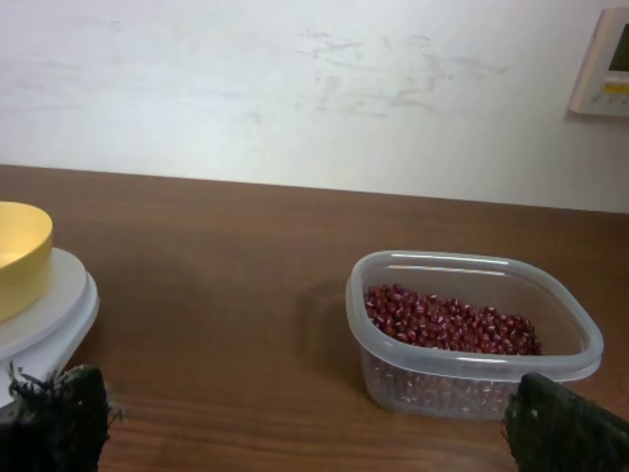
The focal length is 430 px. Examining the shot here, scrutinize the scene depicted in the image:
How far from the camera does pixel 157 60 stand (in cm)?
55.0

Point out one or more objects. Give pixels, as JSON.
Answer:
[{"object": "clear container", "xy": [475, 333]}]

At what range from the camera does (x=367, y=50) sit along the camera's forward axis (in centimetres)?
53.9

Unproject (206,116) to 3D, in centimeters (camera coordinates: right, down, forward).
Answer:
(-14.9, -16.5, 58.4)

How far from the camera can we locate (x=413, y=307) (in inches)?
12.86

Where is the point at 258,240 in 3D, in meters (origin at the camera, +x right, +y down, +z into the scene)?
(-0.064, 0.005, 0.490)

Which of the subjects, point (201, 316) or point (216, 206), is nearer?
point (201, 316)

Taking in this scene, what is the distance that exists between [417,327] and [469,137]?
1.234 ft

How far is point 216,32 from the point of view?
1.745 feet

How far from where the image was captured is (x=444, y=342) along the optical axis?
0.982 ft

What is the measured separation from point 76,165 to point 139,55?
0.20m

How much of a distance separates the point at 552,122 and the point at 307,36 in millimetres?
350

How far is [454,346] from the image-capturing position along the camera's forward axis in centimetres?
29.7

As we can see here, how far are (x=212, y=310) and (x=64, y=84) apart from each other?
16.12 inches

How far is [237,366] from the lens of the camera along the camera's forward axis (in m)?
0.32

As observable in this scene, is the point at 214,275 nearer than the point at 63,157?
Yes

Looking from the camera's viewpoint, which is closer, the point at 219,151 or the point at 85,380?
the point at 85,380

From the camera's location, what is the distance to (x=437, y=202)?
0.62 m
